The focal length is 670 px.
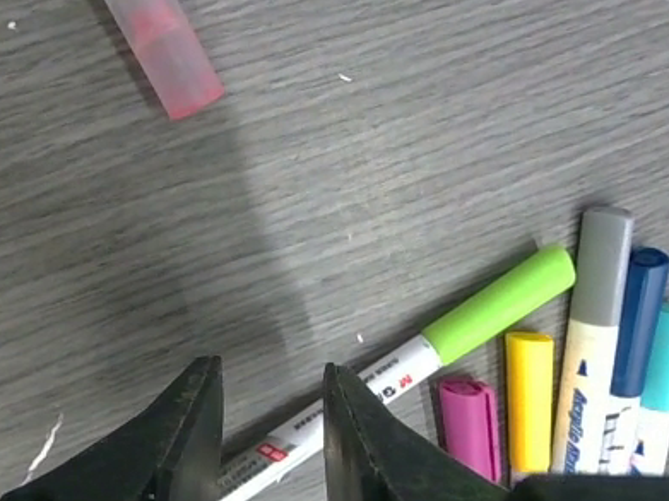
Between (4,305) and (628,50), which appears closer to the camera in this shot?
(4,305)

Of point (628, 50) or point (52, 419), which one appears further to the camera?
point (628, 50)

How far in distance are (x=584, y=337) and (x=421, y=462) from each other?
114 millimetres

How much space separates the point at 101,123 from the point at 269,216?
0.042 metres

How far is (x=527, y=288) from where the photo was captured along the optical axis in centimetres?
17.3

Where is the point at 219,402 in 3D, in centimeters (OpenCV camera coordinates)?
(-2.4, 3.2, 13.6)

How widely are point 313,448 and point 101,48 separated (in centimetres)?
10.3

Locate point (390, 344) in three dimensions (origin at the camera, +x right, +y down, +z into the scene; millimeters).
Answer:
(14, 25, 175)

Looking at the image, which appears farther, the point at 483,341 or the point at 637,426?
the point at 637,426

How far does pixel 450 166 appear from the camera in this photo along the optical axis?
0.551ft

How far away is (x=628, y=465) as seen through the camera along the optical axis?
0.204 meters

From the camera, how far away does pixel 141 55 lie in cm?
13.0

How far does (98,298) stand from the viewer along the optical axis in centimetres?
14.5

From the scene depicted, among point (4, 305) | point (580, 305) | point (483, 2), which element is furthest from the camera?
point (580, 305)

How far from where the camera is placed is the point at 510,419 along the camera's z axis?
188 millimetres

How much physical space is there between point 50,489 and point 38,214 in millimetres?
79

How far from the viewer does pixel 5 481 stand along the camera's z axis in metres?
0.147

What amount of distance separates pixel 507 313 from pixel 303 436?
5.9 cm

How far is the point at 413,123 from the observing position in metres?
0.162

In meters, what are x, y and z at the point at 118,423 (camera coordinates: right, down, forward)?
(-0.051, 0.041, 0.153)

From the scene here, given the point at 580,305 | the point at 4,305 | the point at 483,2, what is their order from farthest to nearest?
1. the point at 580,305
2. the point at 483,2
3. the point at 4,305

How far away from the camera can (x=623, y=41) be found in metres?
0.177
